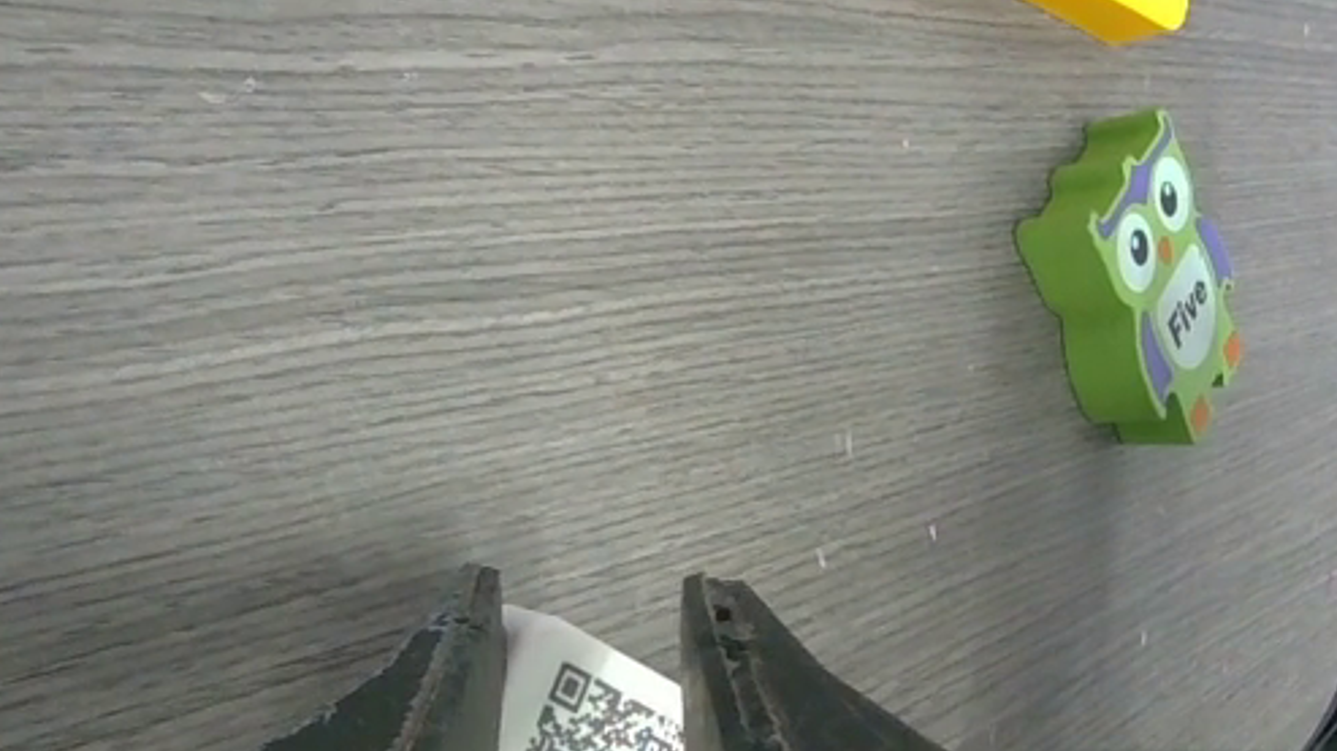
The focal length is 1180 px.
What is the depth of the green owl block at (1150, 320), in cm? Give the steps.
Actual size ≈ 7.4 cm
Endpoints: (1082, 148), (1198, 440)
Size in the image = √((1198 − 1082)² + (440 − 148)²) = 314 px
Distance = focal length × actual size ÷ size in the image = 1180 × 7.4 ÷ 314 = 27.8 cm
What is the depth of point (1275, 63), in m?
0.351
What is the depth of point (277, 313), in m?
0.150
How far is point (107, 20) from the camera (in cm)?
13.7
